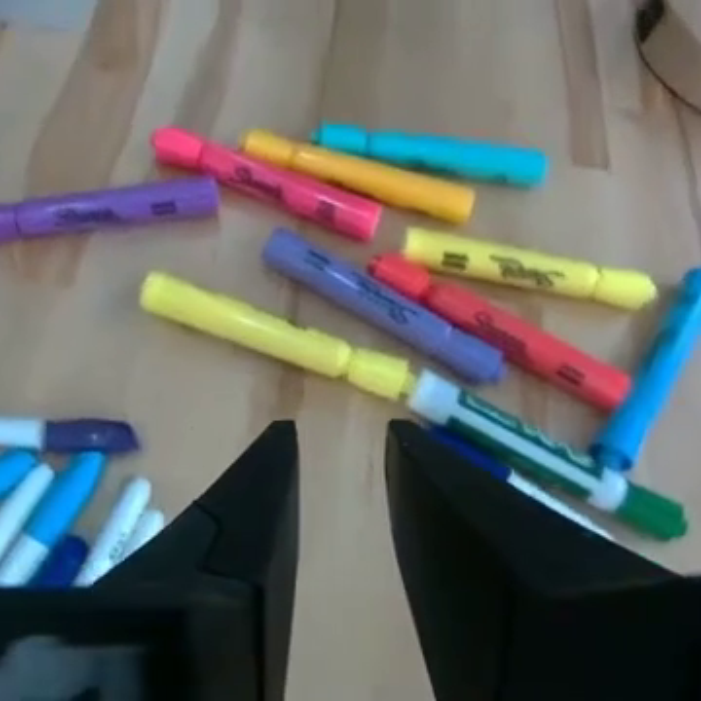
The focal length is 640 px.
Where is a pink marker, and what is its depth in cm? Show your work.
Pixel: (320, 203)
Edges: (152, 140), (376, 225)
Apparent size = √((376 − 152)² + (225 − 140)²) = 240 px
True size ≈ 11.9 cm
Distance = focal length × true size ÷ apparent size = 640 × 11.9 ÷ 240 = 31.7 cm
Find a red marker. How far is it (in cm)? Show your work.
Pixel: (579, 372)
Edges: (370, 263), (623, 396)
Apparent size = √((623 − 370)² + (396 − 263)²) = 286 px
True size ≈ 12.3 cm
Distance = focal length × true size ÷ apparent size = 640 × 12.3 ÷ 286 = 27.5 cm
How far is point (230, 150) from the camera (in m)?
0.315
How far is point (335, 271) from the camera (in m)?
0.285
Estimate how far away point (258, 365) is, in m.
0.280
